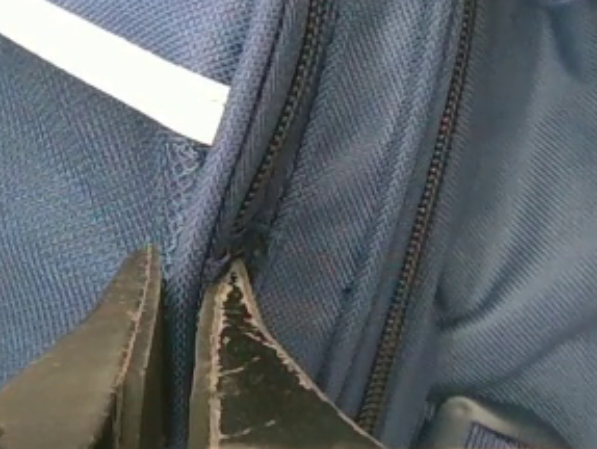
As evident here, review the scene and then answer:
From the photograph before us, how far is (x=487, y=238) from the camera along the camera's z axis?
176 mm

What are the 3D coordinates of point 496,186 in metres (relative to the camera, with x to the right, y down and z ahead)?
(0.041, -0.008, 0.174)

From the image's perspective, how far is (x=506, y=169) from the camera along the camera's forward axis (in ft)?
0.574

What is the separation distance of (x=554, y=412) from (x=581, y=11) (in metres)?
0.087

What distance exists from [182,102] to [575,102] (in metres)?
0.096

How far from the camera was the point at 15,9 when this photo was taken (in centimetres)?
13.7

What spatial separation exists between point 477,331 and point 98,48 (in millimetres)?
101

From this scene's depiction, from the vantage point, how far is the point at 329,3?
12.9cm

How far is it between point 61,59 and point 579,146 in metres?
0.111

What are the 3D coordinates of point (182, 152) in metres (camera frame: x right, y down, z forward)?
(-0.018, -0.011, 0.124)

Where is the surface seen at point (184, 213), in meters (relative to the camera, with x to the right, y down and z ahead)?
(-0.018, -0.002, 0.124)

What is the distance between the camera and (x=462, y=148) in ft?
0.530

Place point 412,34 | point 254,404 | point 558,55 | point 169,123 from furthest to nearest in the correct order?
point 558,55
point 412,34
point 169,123
point 254,404

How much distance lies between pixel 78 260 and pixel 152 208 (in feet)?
0.073

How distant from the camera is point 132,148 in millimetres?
133

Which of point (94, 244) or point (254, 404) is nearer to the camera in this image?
point (254, 404)

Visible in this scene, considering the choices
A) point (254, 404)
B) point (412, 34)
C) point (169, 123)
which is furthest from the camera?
point (412, 34)

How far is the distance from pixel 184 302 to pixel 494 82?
8.3cm

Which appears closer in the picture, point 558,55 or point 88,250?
point 88,250

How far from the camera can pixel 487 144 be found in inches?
6.71

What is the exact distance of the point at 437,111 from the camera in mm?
147

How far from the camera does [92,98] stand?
0.453 ft

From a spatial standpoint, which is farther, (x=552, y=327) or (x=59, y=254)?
(x=552, y=327)
